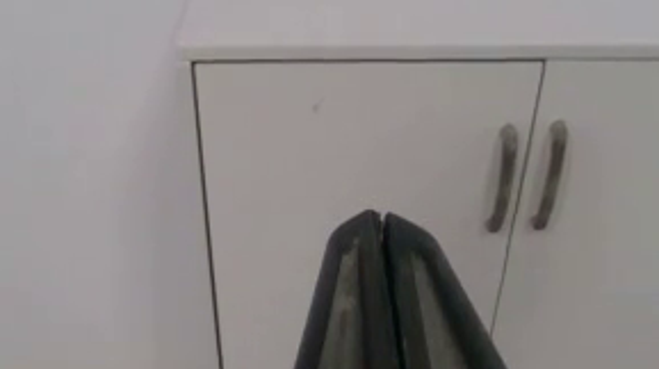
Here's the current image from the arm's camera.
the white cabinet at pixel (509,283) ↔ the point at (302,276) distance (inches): 7.4
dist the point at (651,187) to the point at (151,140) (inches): 20.6
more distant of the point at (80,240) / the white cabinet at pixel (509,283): point at (80,240)
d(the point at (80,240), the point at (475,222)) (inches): 20.6
